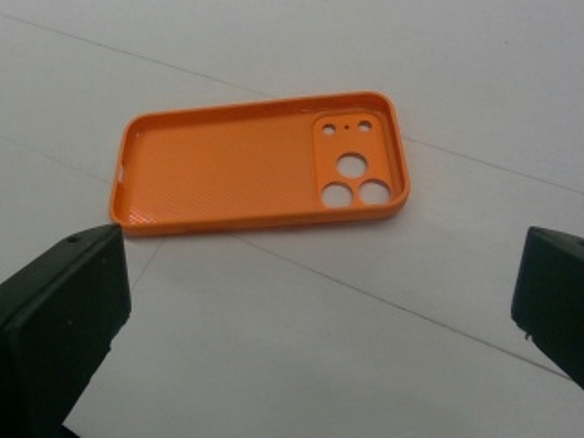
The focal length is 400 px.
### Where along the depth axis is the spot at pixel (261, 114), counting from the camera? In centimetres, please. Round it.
Approximately 23 cm.

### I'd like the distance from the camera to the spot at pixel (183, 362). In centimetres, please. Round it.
It's about 18 cm away.

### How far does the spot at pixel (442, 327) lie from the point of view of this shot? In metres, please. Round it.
It's roughly 0.18 m from the lens.

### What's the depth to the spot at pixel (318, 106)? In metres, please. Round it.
I'd say 0.23 m.

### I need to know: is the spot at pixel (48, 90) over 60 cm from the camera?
no

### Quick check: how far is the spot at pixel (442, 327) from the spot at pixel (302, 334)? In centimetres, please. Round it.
approx 6 cm

